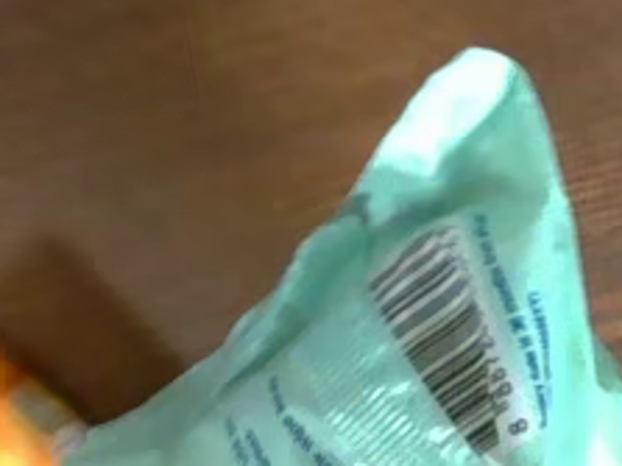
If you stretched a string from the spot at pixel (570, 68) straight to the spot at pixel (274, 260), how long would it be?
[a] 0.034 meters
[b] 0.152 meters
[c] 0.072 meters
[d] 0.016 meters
c
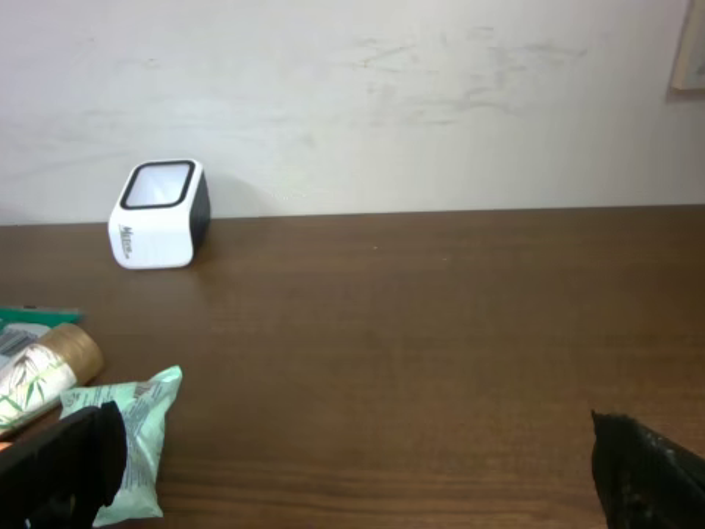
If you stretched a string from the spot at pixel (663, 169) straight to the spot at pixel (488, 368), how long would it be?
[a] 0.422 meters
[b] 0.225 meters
a
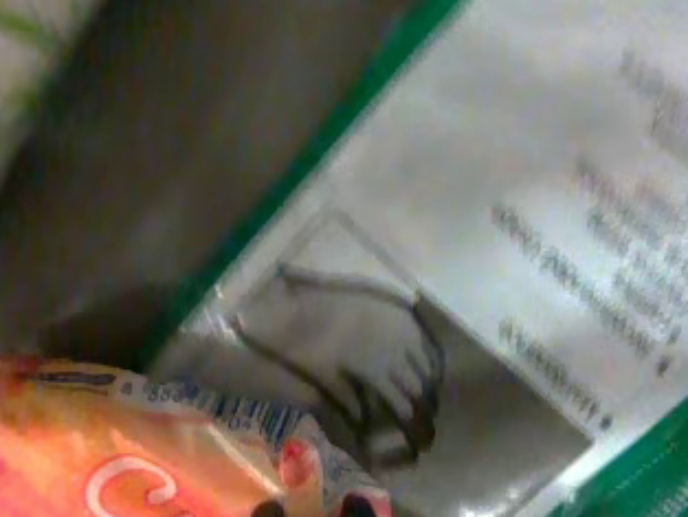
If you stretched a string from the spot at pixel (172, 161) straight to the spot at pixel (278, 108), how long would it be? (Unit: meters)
0.018 meters.
